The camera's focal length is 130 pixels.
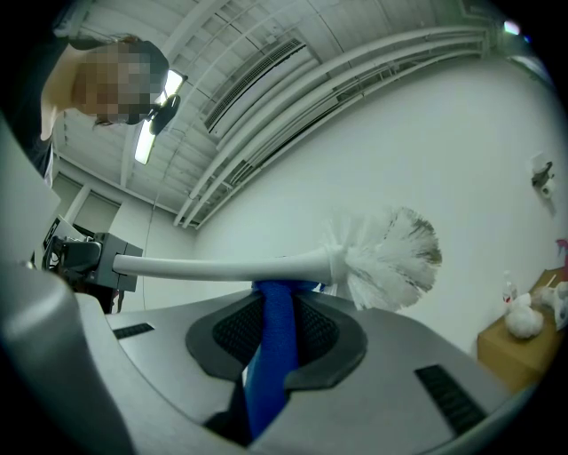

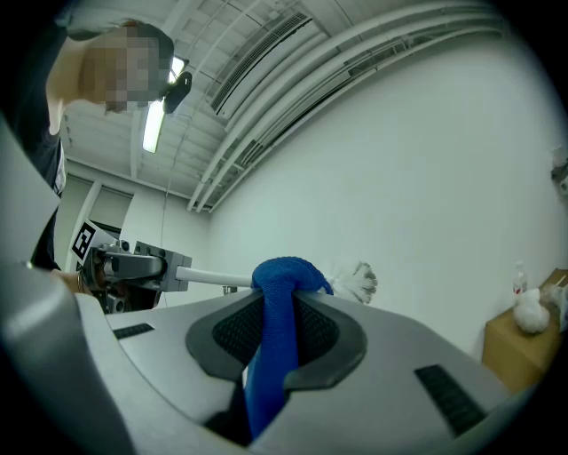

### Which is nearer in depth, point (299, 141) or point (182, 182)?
point (299, 141)

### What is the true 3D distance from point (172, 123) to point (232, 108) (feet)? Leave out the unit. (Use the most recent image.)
2.9

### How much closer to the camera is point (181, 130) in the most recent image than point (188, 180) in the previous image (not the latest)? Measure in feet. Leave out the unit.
1.9

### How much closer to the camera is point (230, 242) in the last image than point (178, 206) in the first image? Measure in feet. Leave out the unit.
1.5

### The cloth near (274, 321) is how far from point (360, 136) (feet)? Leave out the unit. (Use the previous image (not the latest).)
4.2

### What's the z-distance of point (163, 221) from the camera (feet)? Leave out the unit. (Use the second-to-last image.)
6.7

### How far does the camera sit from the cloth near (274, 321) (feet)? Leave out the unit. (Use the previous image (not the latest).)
0.3

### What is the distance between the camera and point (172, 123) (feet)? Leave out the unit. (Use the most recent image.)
3.9

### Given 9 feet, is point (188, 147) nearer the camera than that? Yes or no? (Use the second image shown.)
yes

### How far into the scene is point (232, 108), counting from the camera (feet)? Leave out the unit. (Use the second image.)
3.6

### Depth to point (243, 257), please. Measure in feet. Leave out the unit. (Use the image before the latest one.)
4.2

